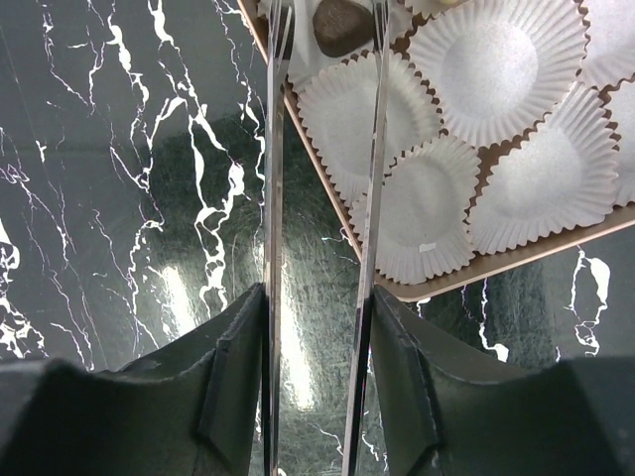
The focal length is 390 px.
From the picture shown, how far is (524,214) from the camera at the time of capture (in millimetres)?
209

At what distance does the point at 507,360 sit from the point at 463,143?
0.455 ft

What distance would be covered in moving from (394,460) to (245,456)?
4.1 centimetres

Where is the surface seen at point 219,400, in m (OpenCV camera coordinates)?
(-0.021, 0.033, 0.080)

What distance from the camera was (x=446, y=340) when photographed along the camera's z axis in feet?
0.294

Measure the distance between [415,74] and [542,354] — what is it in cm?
18.0

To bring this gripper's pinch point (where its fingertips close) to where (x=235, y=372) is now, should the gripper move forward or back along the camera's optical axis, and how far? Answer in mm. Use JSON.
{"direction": "back", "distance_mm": 55}

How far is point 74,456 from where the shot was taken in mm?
40

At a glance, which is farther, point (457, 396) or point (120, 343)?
point (120, 343)

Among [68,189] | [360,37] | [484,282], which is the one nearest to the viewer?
[360,37]

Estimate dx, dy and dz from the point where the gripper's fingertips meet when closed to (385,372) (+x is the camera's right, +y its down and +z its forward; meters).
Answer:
(0.020, 0.018, -0.038)

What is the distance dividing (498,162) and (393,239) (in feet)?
0.239

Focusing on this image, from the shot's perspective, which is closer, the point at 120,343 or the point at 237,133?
the point at 237,133

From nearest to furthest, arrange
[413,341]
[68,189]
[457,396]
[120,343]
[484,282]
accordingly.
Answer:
[457,396] → [413,341] → [484,282] → [68,189] → [120,343]

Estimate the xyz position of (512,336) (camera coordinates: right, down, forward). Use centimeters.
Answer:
(11.7, 5.8, 23.6)

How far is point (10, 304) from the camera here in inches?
13.04

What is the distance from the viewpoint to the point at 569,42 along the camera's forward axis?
17.2 cm

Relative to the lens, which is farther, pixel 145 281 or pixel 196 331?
pixel 145 281

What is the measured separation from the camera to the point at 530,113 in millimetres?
182

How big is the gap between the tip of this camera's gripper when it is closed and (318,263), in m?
0.107

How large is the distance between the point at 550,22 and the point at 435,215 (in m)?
0.105

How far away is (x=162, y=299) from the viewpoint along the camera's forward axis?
292 millimetres

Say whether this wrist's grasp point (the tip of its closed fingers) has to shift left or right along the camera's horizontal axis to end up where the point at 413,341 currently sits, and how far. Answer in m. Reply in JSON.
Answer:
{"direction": "right", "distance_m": 0.023}

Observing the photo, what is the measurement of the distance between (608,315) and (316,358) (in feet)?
0.593

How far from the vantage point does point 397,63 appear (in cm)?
19.3

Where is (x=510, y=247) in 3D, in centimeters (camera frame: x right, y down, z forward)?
(9.5, 0.3, 19.5)

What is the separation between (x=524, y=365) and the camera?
0.783 ft
